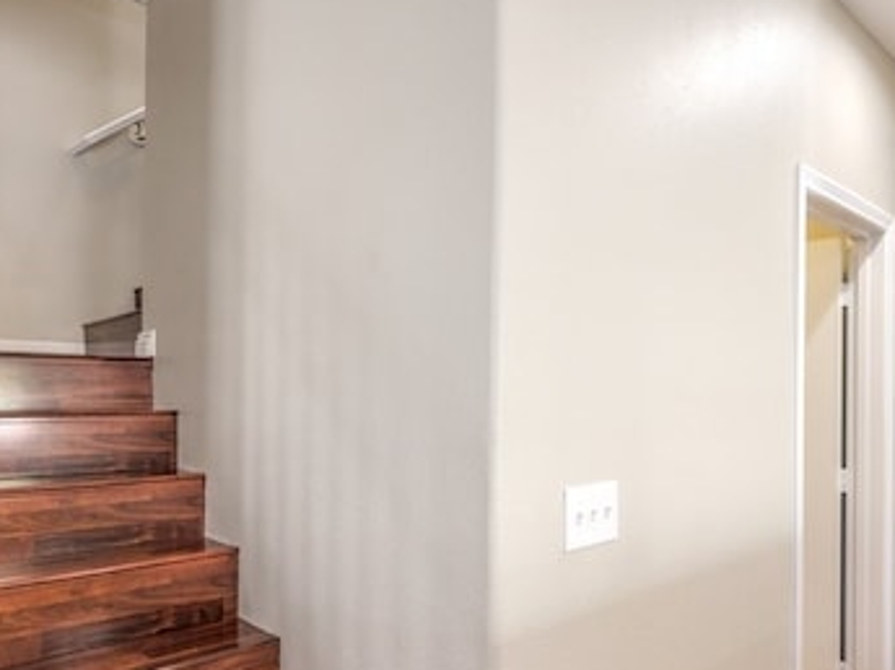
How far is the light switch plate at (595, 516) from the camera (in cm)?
154.8
